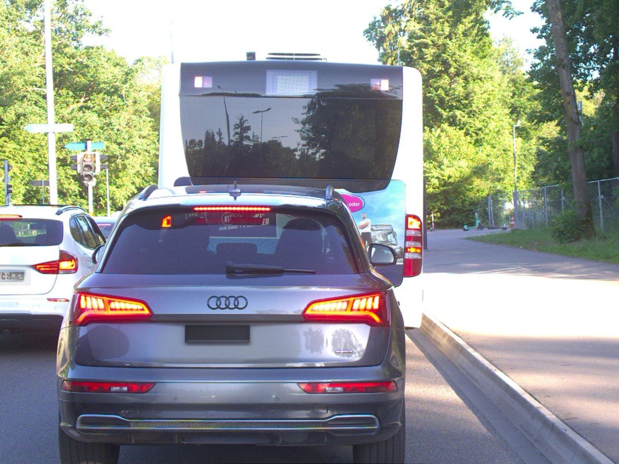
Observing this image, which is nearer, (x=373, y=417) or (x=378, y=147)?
(x=373, y=417)

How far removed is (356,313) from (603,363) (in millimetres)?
5144

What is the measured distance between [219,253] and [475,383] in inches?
212

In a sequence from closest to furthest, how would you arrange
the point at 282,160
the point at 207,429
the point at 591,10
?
the point at 207,429 → the point at 282,160 → the point at 591,10

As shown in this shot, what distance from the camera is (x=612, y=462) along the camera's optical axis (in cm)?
715

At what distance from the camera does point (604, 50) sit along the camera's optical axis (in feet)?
158

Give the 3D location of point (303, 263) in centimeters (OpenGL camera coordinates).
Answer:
(-3, -17, -710)

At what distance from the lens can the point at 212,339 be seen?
21.7 feet

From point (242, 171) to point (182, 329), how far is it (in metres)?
5.88

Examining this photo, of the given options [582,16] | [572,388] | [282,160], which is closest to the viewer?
[572,388]

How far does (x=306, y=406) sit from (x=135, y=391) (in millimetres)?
847

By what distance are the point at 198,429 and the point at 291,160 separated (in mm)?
6103

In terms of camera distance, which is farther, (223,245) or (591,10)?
(591,10)

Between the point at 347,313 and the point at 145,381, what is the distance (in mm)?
1065

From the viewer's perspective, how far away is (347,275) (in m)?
6.74

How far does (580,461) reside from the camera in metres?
7.52

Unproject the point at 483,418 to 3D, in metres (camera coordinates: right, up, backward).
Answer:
(1.27, -1.36, -9.71)

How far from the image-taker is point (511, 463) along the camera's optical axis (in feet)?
26.4

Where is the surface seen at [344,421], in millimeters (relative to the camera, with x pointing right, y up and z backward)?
(171, -930, -6549)

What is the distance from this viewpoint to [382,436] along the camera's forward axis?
21.7 ft

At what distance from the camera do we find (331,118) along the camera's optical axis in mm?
12326

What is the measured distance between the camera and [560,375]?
10.6 metres

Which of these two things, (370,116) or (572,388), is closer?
(572,388)
